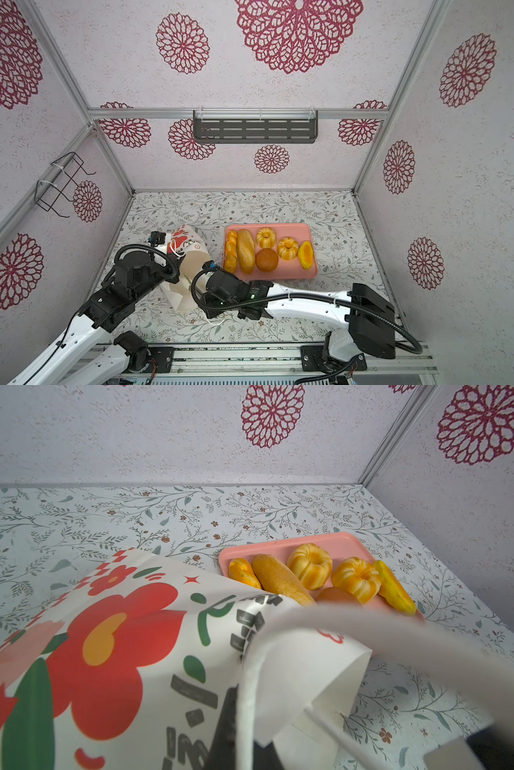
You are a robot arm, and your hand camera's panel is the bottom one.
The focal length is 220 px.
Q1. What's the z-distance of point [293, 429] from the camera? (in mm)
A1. Its depth is about 602 millimeters.

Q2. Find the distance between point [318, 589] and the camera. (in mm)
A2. Estimated at 453 millimeters.

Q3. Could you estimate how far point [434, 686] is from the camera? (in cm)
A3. About 39.9 centimeters from the camera.

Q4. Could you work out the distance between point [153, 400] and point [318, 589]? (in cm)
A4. roughly 49.7 centimeters

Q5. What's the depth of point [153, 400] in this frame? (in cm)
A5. Roughly 42.7 centimeters from the viewpoint.

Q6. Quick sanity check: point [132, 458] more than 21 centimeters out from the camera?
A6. Yep.

